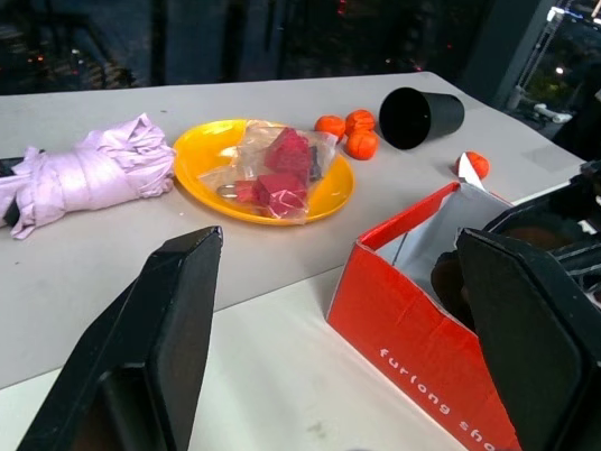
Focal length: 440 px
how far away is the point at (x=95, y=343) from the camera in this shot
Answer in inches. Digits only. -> 2.5
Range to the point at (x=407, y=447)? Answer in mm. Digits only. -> 259
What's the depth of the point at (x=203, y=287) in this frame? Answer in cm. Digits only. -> 8.7
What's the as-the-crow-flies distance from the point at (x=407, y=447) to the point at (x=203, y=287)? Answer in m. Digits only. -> 0.225
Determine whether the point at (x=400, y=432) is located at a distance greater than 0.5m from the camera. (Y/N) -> N
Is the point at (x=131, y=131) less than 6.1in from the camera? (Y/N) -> N
